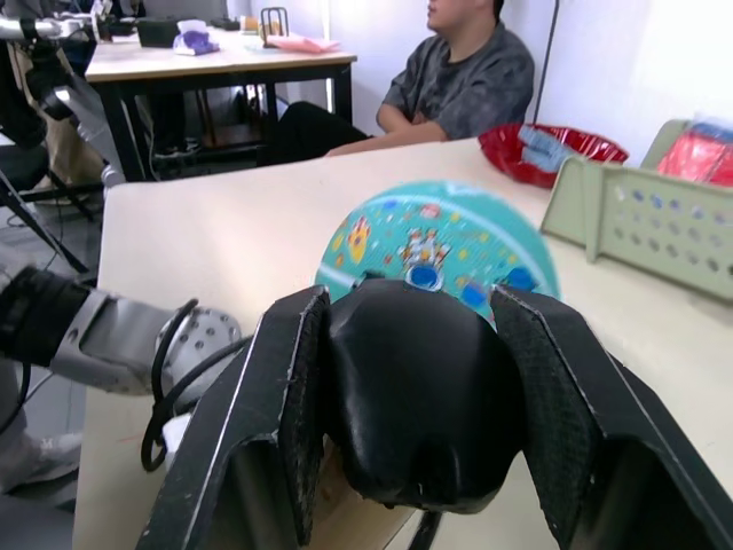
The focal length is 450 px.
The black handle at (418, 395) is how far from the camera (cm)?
Roughly 7.0 centimeters from the viewpoint.
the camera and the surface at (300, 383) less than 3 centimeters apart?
nope
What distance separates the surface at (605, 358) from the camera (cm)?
6.5 centimeters.
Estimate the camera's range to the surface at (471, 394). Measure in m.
0.072 meters.
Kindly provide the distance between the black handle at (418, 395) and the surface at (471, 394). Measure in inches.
Somewhere around 0.4 inches.
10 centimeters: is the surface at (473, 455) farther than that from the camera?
nope
